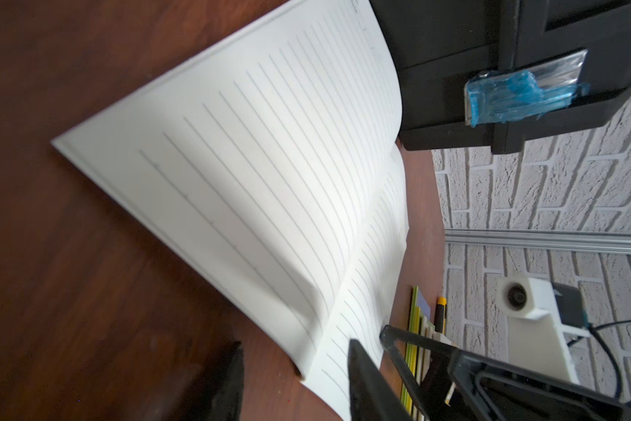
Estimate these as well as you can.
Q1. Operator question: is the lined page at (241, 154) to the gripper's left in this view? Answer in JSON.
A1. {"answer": true}

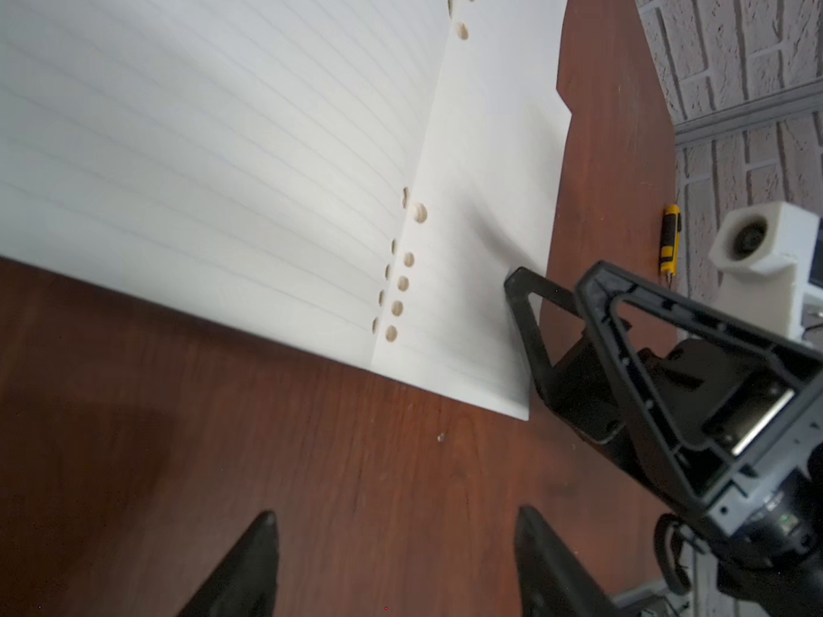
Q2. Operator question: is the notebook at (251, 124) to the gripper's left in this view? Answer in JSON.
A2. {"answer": true}

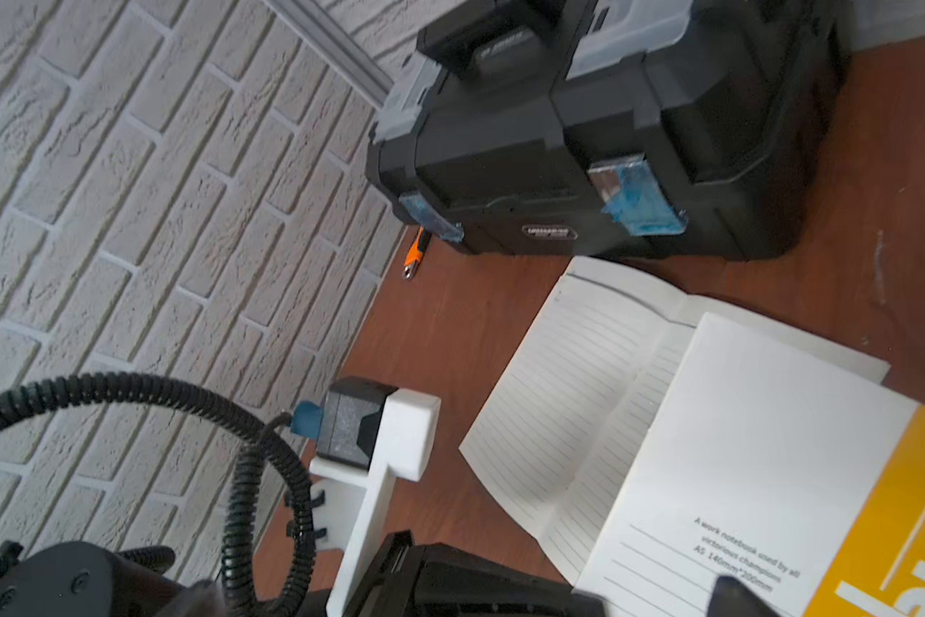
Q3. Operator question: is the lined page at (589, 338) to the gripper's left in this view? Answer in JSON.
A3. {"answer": false}

